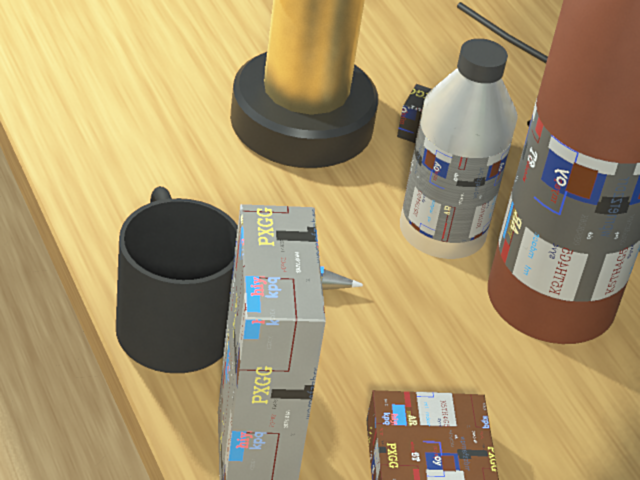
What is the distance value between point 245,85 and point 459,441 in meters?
0.338

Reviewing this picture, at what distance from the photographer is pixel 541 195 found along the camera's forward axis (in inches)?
36.92

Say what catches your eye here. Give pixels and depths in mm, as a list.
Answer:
- mug [171,308]: 908 mm
- box [270,344]: 767 mm

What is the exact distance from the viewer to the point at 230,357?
84.2cm

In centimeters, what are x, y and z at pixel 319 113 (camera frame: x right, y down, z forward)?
(0.0, -9.0, 109.3)

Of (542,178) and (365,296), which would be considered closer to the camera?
(542,178)

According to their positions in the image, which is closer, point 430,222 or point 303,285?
point 303,285

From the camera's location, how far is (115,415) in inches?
66.86

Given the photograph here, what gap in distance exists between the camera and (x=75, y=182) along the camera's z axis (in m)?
1.063

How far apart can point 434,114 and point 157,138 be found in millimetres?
224

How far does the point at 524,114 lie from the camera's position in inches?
46.39

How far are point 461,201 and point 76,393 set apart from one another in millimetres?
812

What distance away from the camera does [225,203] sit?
3.495 feet

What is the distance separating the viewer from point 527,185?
948mm

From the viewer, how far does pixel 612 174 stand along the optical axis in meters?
0.905

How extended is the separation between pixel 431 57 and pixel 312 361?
0.494 m

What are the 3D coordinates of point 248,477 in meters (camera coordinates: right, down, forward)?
(-0.039, 0.129, 0.839)

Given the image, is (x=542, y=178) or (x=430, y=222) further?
(x=430, y=222)
